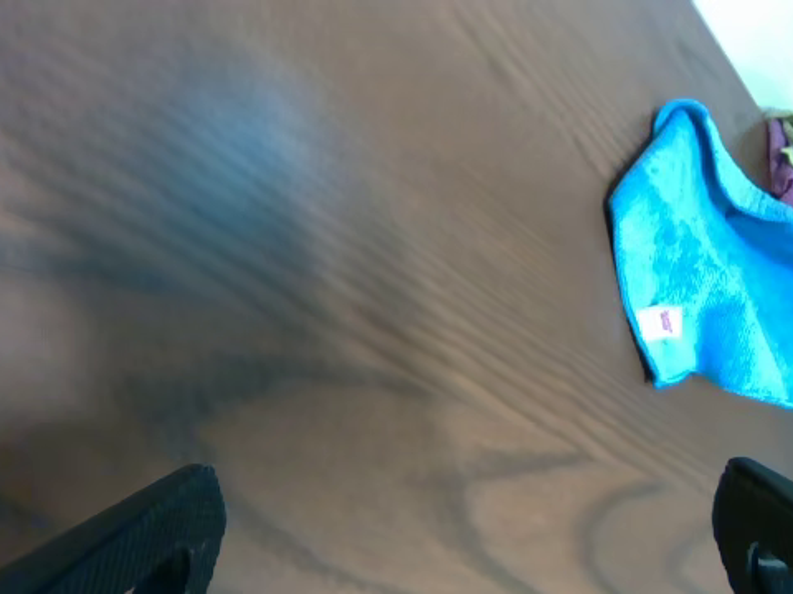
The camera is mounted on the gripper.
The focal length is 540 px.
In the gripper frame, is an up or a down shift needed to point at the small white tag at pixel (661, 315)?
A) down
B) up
A) down
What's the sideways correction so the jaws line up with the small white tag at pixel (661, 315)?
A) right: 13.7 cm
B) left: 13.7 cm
A) right: 13.7 cm
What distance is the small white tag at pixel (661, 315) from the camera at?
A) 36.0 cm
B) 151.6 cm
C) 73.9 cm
A) 36.0 cm
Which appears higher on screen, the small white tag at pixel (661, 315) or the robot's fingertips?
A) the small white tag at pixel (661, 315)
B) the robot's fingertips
A) the small white tag at pixel (661, 315)
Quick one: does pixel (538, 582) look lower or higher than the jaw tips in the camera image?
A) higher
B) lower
B) lower
